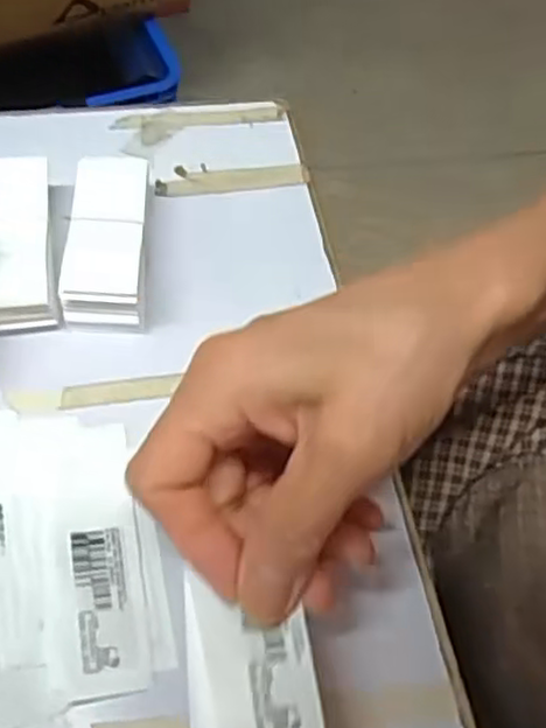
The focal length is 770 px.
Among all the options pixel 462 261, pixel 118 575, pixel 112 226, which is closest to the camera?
pixel 462 261

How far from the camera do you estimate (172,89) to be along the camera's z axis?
3.337 feet

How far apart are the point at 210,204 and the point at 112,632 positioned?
19.0cm

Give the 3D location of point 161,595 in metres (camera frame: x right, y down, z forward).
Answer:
(-0.039, 0.077, 0.280)

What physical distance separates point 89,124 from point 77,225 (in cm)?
8.9

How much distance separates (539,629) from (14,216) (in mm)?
273

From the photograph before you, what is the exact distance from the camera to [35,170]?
12.87 inches

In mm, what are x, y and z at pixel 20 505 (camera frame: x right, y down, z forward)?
(-88, 48, 274)

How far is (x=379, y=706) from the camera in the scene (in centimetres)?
27.8

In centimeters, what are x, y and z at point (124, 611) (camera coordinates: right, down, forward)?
(-5.1, 8.1, 27.3)

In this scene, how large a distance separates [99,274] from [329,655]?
0.157 meters

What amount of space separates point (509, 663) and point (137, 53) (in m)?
0.986

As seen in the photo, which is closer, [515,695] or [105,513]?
[105,513]

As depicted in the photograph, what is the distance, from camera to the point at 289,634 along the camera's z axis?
24.3 cm

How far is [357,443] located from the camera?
0.716 feet

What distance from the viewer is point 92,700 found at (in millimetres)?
260

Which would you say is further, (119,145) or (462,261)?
(119,145)

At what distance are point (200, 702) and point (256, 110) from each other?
0.272m

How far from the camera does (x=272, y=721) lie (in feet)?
0.760

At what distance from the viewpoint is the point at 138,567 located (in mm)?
280

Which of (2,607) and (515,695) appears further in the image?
(515,695)

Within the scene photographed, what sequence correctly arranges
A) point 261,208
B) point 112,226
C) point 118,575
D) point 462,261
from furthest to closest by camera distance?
1. point 261,208
2. point 112,226
3. point 118,575
4. point 462,261

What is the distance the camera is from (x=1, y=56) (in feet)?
3.184
